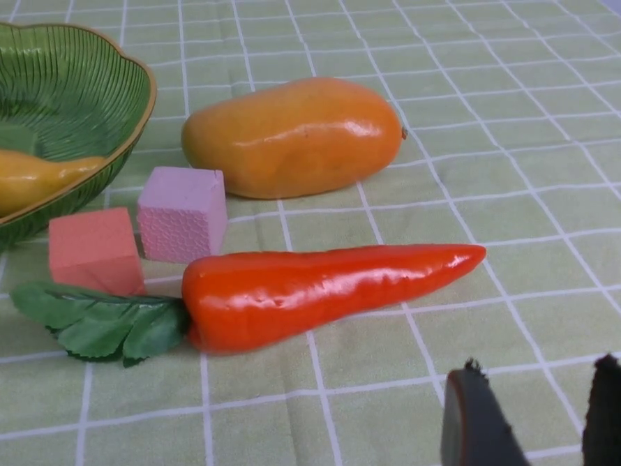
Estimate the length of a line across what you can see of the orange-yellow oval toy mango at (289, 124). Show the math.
Physical size: about 6.4 cm
Opposite edges: (278, 85), (309, 194)
Size in pixels = sqrt((309 - 278)^2 + (194 - 85)^2) = 113 px
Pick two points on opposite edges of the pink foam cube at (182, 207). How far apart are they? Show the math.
Physical size: about 4.8 cm
Opposite edges: (182, 168), (182, 263)
Size in pixels = 263 - 168 = 95 px
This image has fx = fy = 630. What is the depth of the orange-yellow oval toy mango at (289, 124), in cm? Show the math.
Depth = focal length * physical size / size in pixels = 630 * 6.4 / 113 = 35.7 cm
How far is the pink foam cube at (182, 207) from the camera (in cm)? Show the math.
Depth = focal length * physical size / size in pixels = 630 * 4.8 / 95 = 31.8 cm
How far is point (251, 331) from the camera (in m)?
0.264
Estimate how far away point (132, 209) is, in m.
0.357
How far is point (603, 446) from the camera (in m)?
0.106
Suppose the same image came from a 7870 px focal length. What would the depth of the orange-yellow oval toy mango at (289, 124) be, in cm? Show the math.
Depth = focal length * physical size / size in pixels = 7870 * 6.4 / 113 = 445.7 cm
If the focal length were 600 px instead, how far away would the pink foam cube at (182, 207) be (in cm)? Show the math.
Depth = focal length * physical size / size in pixels = 600 * 4.8 / 95 = 30.3 cm
